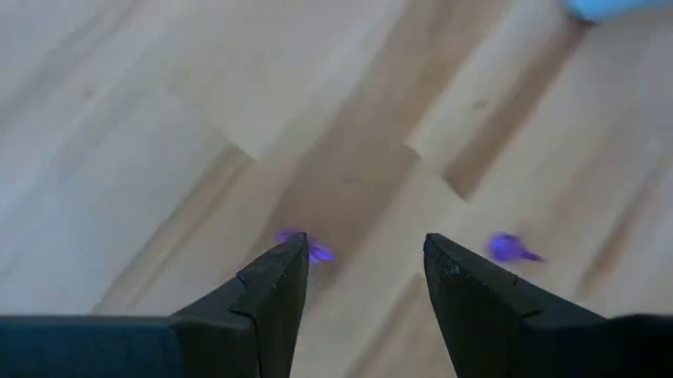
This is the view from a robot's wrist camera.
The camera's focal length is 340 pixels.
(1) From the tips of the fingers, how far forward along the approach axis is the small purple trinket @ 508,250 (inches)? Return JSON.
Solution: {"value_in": 2.1}
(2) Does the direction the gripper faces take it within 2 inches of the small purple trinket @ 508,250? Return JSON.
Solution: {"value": false}
